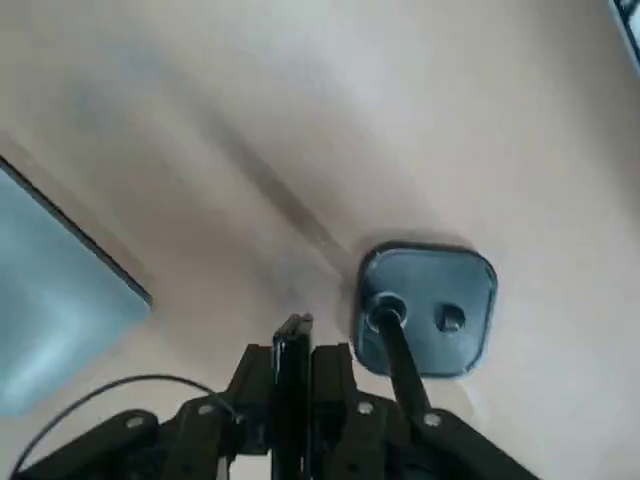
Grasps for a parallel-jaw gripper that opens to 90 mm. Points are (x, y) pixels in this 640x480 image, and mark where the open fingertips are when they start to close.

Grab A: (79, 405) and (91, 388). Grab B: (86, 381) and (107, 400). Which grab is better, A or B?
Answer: B

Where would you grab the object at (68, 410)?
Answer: [[76, 388], [94, 406]]

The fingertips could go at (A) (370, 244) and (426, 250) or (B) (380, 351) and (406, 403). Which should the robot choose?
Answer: B

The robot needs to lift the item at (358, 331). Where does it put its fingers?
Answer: [[371, 377], [440, 384]]

